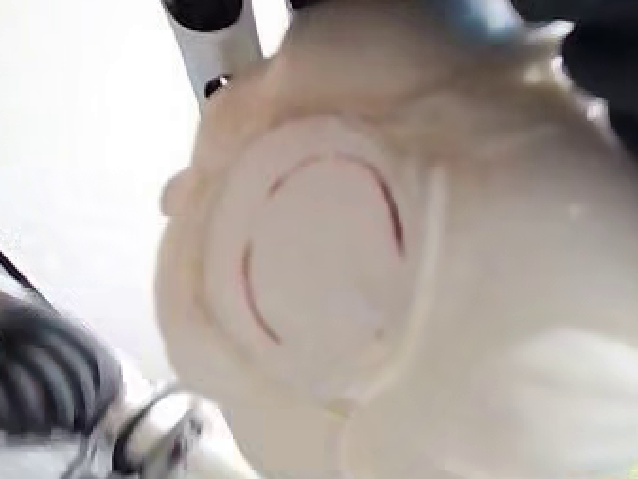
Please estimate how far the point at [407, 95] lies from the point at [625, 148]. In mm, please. 29
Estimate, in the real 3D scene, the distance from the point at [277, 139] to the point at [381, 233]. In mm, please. 23
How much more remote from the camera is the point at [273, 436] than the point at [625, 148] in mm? 27
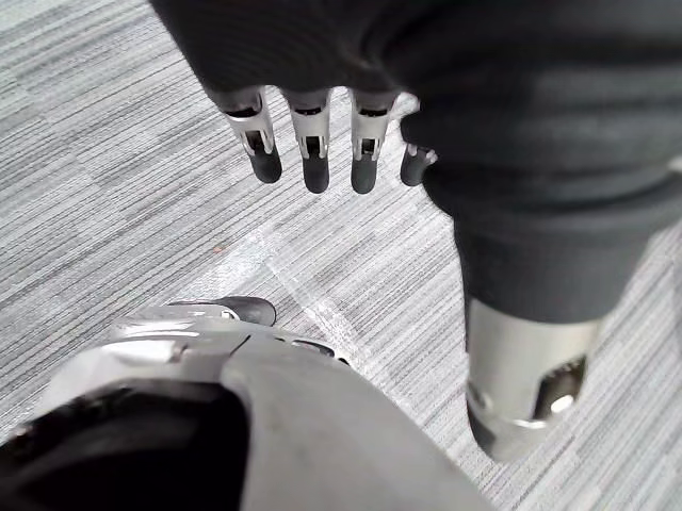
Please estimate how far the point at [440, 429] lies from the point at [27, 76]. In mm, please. 902
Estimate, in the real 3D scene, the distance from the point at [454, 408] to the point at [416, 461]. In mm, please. 599
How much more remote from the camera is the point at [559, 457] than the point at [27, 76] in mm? 198
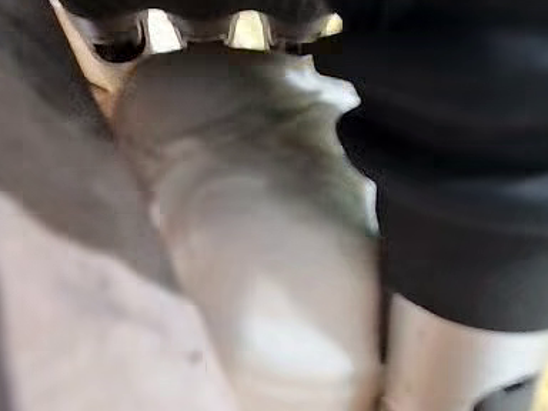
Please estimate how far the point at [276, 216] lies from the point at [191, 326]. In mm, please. 26
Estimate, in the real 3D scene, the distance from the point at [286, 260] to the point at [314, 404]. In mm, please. 28
